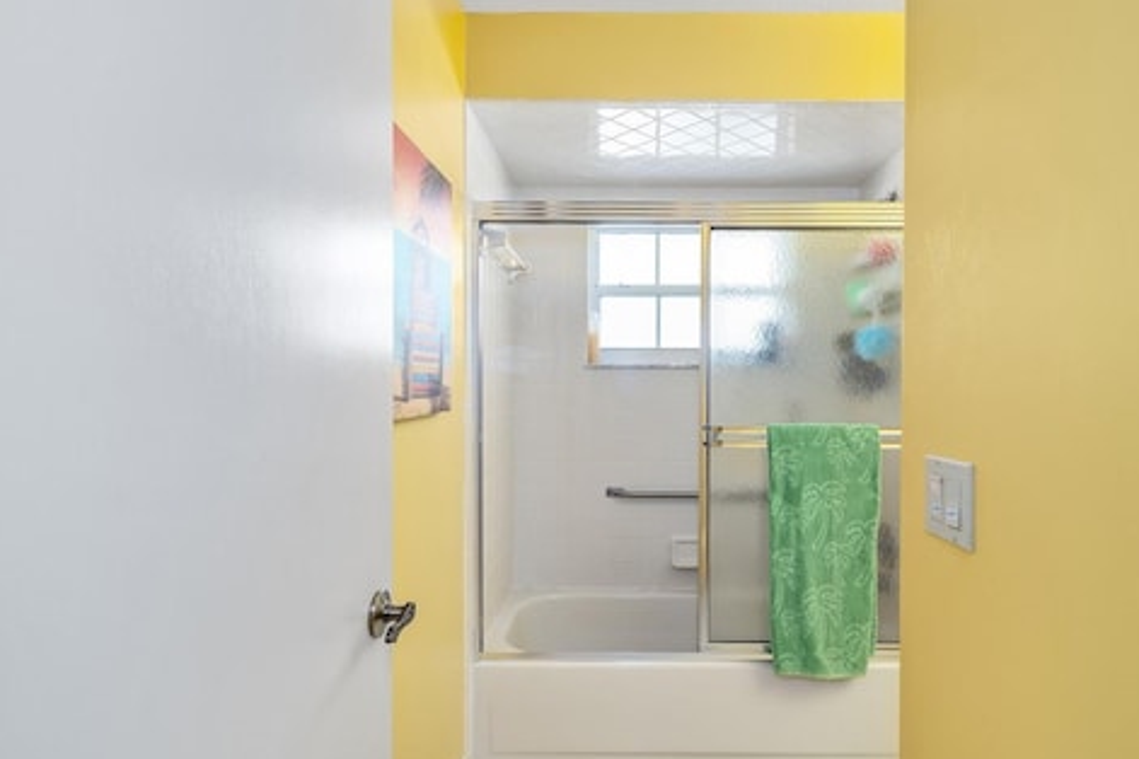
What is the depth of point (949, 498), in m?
1.020
